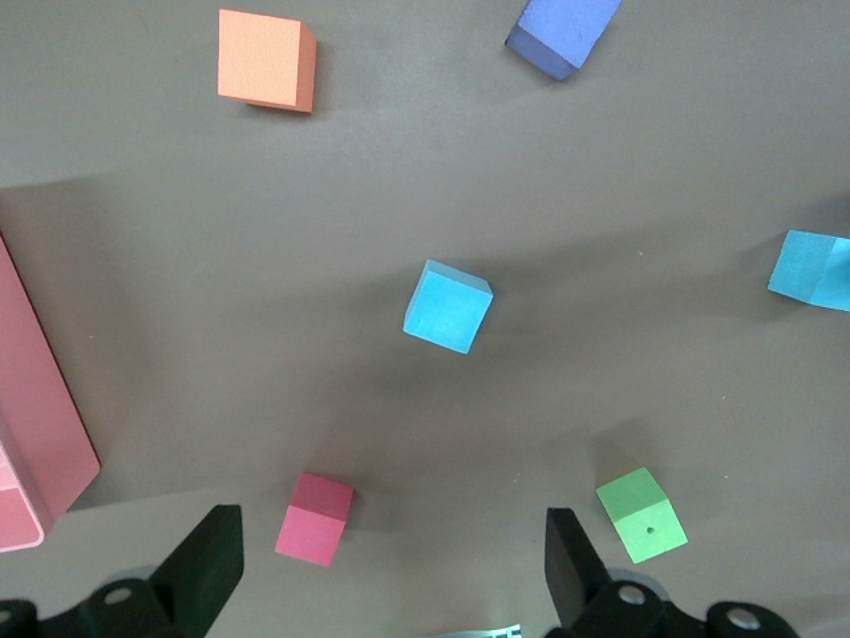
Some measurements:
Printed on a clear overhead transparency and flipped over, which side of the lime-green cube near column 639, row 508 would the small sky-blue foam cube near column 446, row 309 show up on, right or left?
Right.

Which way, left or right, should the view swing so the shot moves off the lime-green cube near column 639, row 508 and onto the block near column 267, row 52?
Left.

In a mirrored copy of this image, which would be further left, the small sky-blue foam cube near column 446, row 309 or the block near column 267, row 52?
The small sky-blue foam cube.

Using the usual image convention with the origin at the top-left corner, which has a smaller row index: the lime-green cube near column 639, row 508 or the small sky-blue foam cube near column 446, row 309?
The small sky-blue foam cube.

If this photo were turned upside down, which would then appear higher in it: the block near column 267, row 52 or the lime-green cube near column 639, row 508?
The lime-green cube.

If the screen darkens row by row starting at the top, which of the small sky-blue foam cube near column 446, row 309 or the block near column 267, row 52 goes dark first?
The block.

